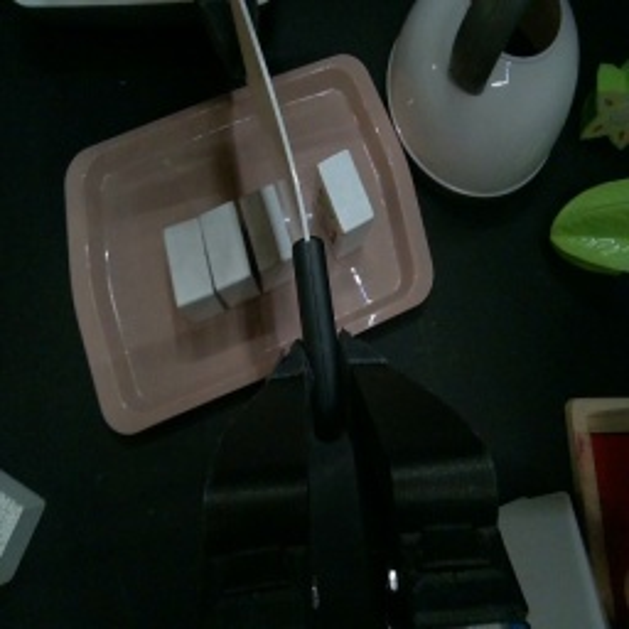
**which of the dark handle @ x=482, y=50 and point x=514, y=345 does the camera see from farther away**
point x=514, y=345

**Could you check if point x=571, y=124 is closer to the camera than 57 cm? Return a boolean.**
true

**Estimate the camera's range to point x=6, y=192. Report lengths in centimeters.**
27.4 cm

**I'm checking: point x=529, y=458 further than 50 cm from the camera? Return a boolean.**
false

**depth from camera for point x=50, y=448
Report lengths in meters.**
0.238 m

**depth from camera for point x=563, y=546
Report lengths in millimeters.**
193 mm

